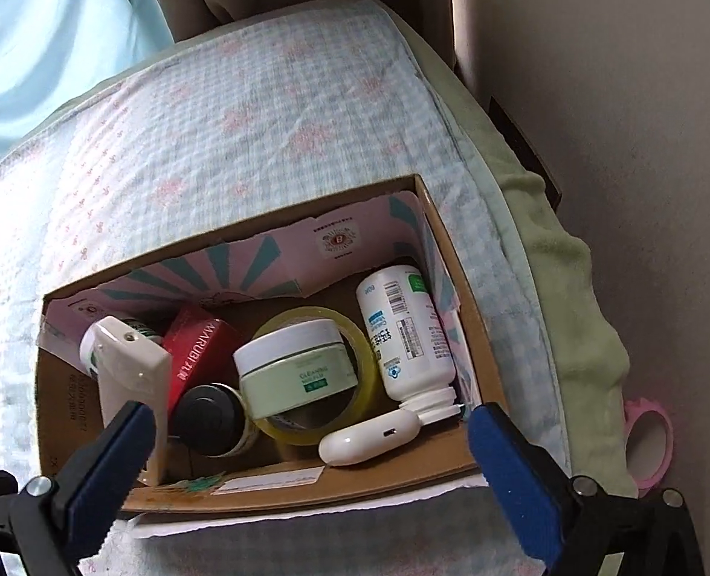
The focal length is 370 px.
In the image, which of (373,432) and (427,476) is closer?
(427,476)

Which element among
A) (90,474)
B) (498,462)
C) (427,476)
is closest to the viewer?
(90,474)

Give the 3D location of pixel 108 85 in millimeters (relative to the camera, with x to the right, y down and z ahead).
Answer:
(-461, -405, 521)

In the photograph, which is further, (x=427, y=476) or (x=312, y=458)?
(x=312, y=458)

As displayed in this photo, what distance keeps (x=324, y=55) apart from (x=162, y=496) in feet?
1.737

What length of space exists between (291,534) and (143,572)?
15.8 centimetres

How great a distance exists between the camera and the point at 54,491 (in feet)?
0.174

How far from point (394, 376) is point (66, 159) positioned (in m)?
0.625

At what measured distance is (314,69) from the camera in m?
0.427

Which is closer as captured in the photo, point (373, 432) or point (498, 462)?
point (498, 462)

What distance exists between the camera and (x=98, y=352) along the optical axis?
188 millimetres

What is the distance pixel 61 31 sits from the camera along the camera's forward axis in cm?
53.8

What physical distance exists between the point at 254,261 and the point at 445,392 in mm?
156

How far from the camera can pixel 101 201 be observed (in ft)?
1.302

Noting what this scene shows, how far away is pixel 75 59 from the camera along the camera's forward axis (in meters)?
0.627

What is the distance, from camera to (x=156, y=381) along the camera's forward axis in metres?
0.187

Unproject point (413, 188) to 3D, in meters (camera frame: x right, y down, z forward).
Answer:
(0.037, -0.062, 0.224)

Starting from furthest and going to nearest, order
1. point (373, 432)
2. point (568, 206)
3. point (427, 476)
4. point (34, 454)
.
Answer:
point (568, 206), point (34, 454), point (373, 432), point (427, 476)

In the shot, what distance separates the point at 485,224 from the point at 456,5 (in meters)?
0.597

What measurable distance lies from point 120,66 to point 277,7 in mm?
489

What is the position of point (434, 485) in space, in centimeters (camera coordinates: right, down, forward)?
(4.0, 9.2, 15.6)

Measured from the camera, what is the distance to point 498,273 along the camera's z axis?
27.9 cm

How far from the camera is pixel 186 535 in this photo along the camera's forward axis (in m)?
0.233
